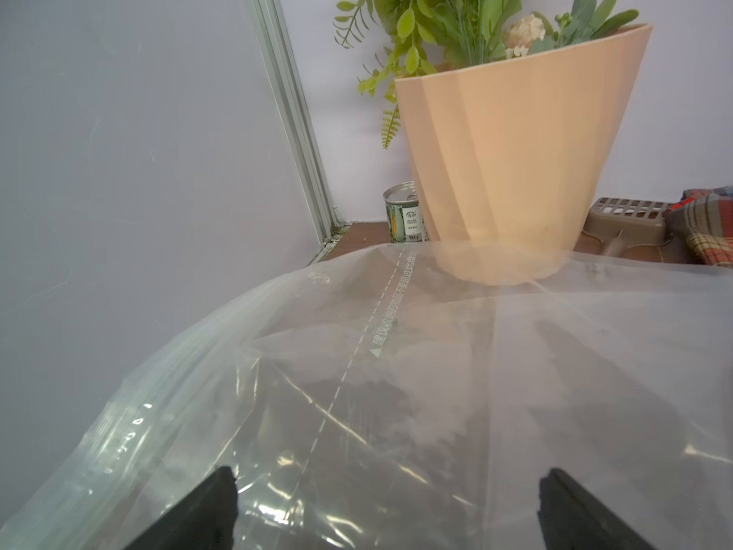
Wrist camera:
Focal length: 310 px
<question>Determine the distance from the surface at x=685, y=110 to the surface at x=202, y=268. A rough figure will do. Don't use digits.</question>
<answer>five hundred fifty-five millimetres</answer>
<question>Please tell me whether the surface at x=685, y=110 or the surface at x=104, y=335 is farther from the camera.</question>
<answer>the surface at x=685, y=110</answer>
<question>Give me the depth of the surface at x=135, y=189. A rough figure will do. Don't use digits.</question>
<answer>two hundred ninety-four millimetres</answer>
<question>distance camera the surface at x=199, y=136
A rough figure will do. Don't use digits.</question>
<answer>three hundred fifty millimetres</answer>
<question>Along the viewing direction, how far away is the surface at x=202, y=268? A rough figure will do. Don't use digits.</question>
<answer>three hundred sixty-one millimetres</answer>
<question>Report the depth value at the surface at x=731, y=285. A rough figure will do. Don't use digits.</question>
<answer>two hundred fourteen millimetres</answer>
